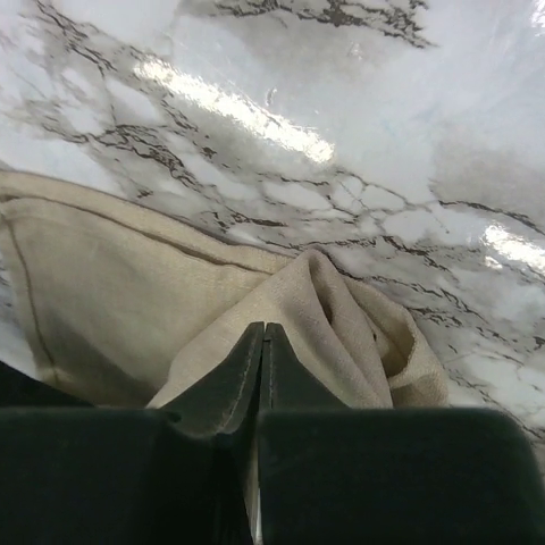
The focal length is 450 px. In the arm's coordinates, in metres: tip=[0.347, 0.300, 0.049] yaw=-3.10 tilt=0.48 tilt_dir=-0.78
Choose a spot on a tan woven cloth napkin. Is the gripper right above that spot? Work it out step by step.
Tan woven cloth napkin: pixel (133, 301)
Going straight down, the gripper lands at: (277, 313)
Offset right in the image ~ -0.079 m
Offset up in the image ~ -0.024 m (as if seen from straight overhead; perspective puts the point's pixel above the landing spot)
Image right, in the arm's axes = (cos(yaw), sin(yaw)) = (cos(-3.10), sin(-3.10)) = (-0.999, -0.042)
Image up, in the arm's axes = (-sin(yaw), cos(yaw)) = (0.042, -0.999)
Move = offset right * image right + offset up * image up = -0.079 * (-0.999, -0.042) + (-0.024) * (0.042, -0.999) = (0.078, 0.027) m
Target = tip + move = (0.347, 0.300) + (0.078, 0.027) = (0.425, 0.327) m
Length of the move = sqrt(0.078**2 + 0.027**2) = 0.083 m
Lined up (within 0.02 m)? 0.083 >= 0.02, so no
